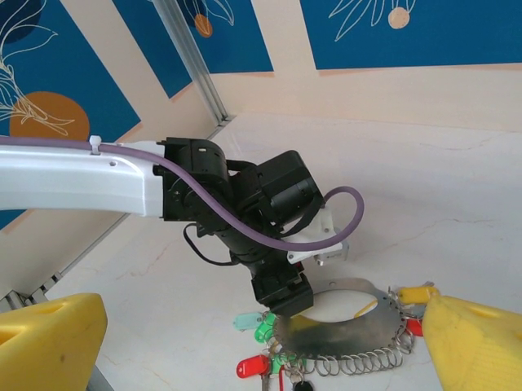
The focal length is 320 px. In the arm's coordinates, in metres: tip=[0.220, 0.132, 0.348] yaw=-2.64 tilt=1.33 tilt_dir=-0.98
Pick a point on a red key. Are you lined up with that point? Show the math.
Red key: pixel (254, 366)
Spot straight below the gripper: below the image
Error right in the image: about -0.124 m
Error up in the image: about 0.115 m
Image right, in the arm's axes = (cos(yaw), sin(yaw)) = (cos(-2.64), sin(-2.64)) = (-0.877, -0.481)
Image up, in the arm's axes = (-sin(yaw), cos(yaw)) = (0.481, -0.877)
Move = error right * image right + error up * image up = -0.124 * (-0.877, -0.481) + 0.115 * (0.481, -0.877) = (0.164, -0.041) m
New position = tip + move = (0.220, 0.132) + (0.164, -0.041) = (0.384, 0.091) m
Distance to move = sqrt(0.164^2 + (-0.041)^2) = 0.169 m
Lined up (within 0.02 m)? 0.169 >= 0.02, so no
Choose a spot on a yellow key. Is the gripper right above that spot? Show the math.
Yellow key: pixel (418, 295)
Spot straight below the gripper: below the image
Error right in the image: about 0.097 m
Error up in the image: about 0.177 m
Image right, in the arm's axes = (cos(yaw), sin(yaw)) = (cos(-2.64), sin(-2.64)) = (-0.877, -0.481)
Image up, in the arm's axes = (-sin(yaw), cos(yaw)) = (0.481, -0.877)
Move = error right * image right + error up * image up = 0.097 * (-0.877, -0.481) + 0.177 * (0.481, -0.877) = (0.000, -0.202) m
New position = tip + move = (0.220, 0.132) + (0.000, -0.202) = (0.220, -0.070) m
Distance to move = sqrt(0.000^2 + (-0.202)^2) = 0.202 m
Lined up (within 0.02 m)? 0.202 >= 0.02, so no
